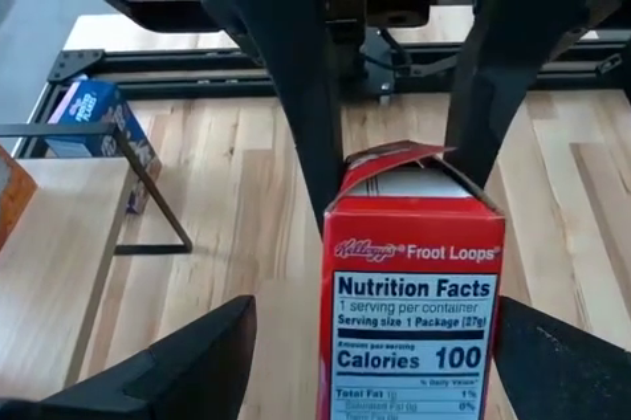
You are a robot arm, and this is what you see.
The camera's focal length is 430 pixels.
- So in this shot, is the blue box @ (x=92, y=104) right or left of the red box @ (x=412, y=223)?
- left
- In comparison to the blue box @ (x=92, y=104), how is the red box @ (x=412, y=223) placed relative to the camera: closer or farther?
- closer
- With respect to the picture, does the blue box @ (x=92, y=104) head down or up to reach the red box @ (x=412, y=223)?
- down
